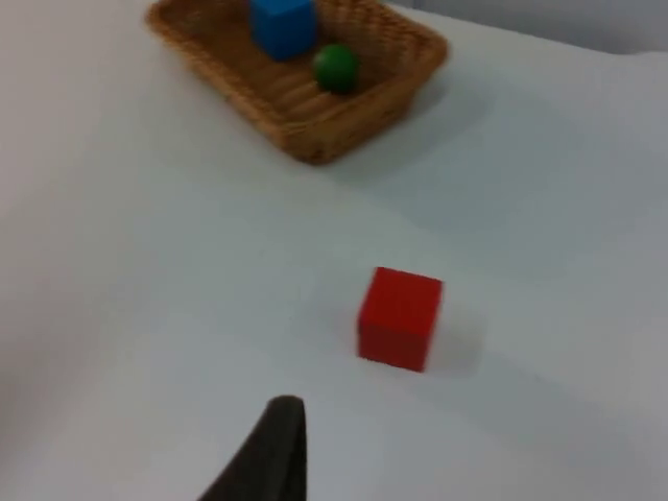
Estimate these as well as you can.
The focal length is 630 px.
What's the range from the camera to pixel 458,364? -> 45.1 centimetres, roughly.
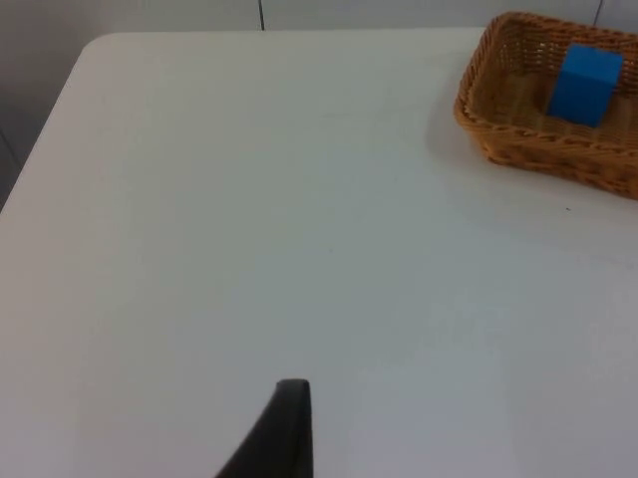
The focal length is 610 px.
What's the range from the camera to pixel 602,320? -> 46.6 centimetres, roughly.
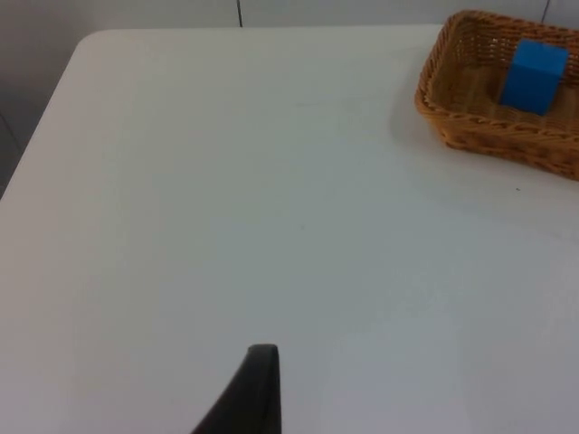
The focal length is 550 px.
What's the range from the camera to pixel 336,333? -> 44.4 centimetres, roughly.
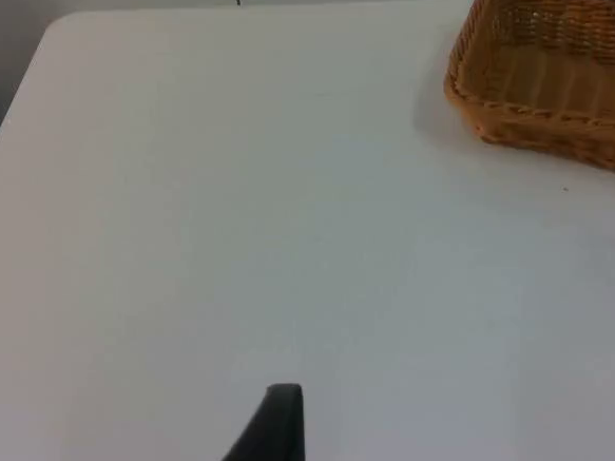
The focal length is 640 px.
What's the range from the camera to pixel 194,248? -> 51.4 centimetres, roughly.
